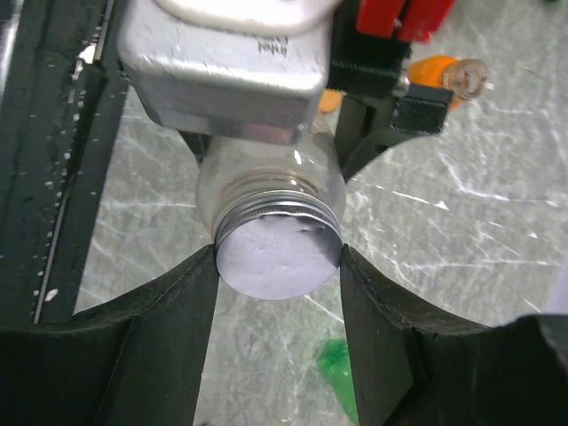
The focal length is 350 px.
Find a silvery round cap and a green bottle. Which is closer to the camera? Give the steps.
Silvery round cap: at (279, 239), depth ≈ 13.5 cm
Green bottle: at (334, 364), depth ≈ 43.8 cm
Comparison: 13.5 < 43.8
Answer: silvery round cap
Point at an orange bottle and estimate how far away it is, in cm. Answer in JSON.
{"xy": [464, 75], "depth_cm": 33.5}
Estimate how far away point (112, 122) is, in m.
0.353
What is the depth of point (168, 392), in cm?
8.9
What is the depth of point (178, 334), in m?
0.097
